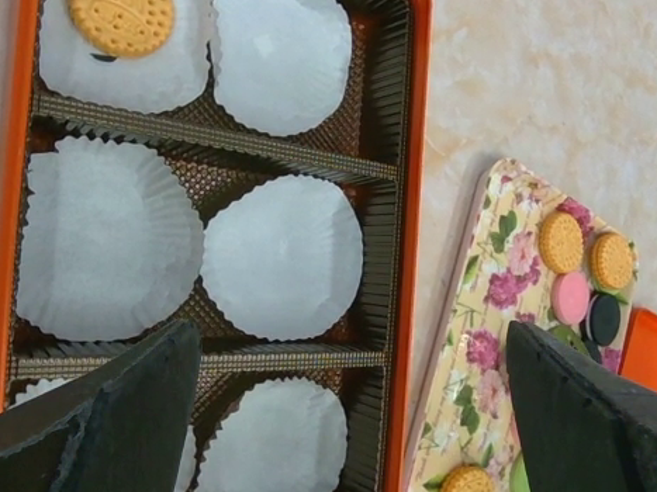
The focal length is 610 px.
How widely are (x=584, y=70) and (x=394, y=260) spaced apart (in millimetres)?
301

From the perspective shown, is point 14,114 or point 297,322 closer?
point 14,114

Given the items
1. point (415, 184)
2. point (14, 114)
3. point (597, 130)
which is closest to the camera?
point (14, 114)

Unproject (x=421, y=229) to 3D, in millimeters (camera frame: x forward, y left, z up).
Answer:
(415, -64, 11)

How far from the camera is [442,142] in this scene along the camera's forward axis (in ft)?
1.394

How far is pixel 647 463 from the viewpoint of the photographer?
7.6 centimetres

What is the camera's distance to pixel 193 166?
0.315 m

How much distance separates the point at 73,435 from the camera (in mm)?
85

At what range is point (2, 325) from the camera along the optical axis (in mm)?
224

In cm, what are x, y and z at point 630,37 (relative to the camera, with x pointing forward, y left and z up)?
(55.9, -28.4, 19.6)

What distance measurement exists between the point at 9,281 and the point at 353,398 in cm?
20.2

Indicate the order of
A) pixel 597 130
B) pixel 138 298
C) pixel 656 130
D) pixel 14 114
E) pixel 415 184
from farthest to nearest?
pixel 656 130 → pixel 597 130 → pixel 415 184 → pixel 138 298 → pixel 14 114

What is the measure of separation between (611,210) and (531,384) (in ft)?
1.548

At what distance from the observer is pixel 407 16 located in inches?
13.70

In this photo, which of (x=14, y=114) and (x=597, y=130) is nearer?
(x=14, y=114)

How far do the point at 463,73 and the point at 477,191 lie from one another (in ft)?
0.281

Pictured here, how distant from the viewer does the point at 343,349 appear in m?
0.331

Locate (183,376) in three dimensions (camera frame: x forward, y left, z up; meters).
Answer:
(0.138, 0.033, -0.029)

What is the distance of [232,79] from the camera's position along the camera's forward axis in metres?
0.324

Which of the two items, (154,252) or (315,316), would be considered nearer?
(154,252)

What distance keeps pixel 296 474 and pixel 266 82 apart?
0.732ft

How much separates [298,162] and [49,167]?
0.116m

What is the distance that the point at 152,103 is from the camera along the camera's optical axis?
0.304m
